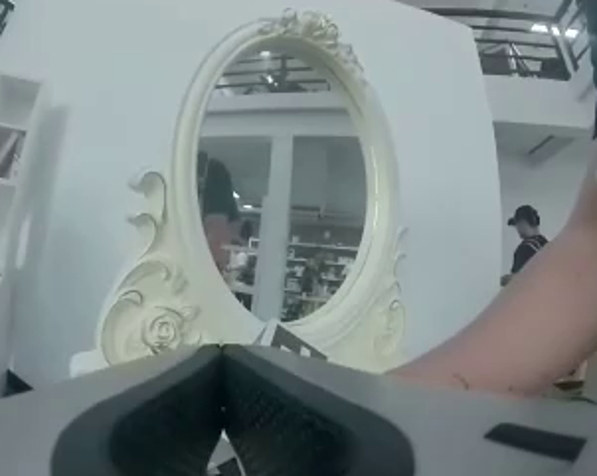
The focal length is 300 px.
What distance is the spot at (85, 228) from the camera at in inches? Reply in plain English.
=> The spot at (85, 228) sits about 48.7 inches away.
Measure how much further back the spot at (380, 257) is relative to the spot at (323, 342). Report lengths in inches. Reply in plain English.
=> I'd say 4.1 inches.
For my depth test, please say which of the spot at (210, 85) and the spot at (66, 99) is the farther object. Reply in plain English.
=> The more distant is the spot at (66, 99).
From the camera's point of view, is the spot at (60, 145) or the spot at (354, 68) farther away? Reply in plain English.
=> The spot at (60, 145) is further.
